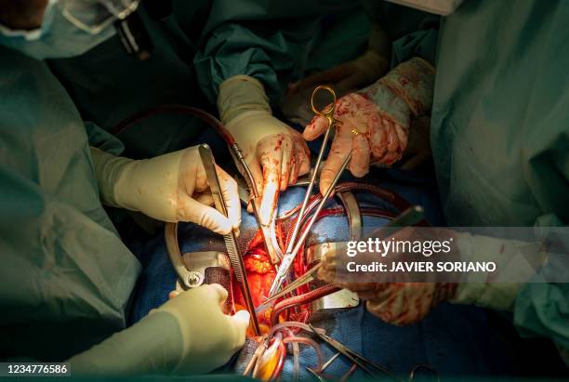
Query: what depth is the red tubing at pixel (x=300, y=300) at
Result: 29.9 inches
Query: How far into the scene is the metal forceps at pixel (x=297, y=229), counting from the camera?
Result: 32.0 inches
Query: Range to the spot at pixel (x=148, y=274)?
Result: 33.1 inches
